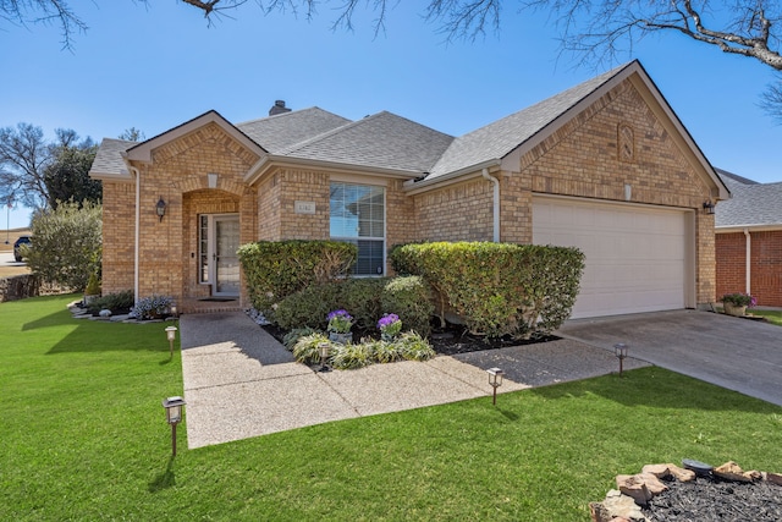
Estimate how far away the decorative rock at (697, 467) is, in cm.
255.3
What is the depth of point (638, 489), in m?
2.387
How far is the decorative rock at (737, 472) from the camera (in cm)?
249.2
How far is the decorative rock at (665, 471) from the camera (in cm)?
257.0
